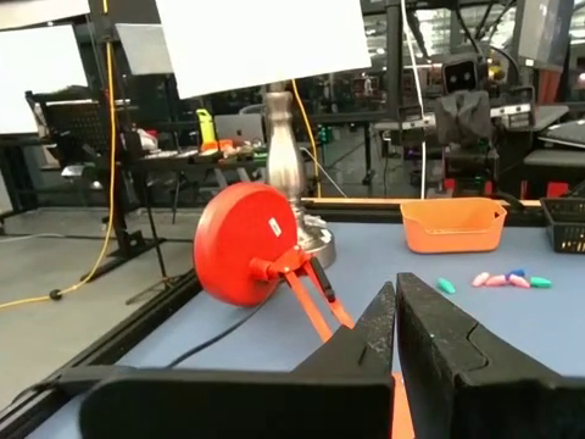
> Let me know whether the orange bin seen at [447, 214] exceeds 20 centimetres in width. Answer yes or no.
no
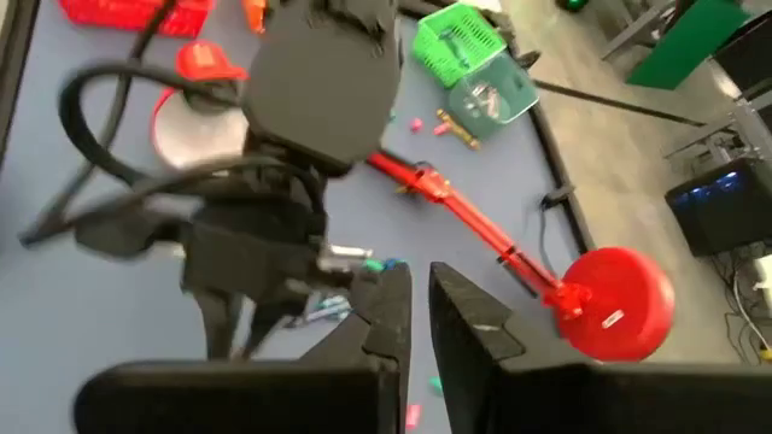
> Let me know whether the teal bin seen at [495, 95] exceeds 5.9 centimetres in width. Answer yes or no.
yes
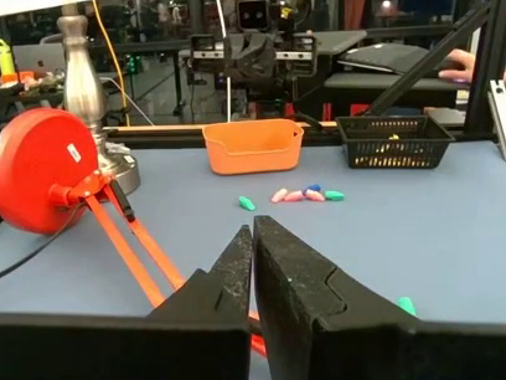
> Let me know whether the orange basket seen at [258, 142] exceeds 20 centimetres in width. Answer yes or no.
no
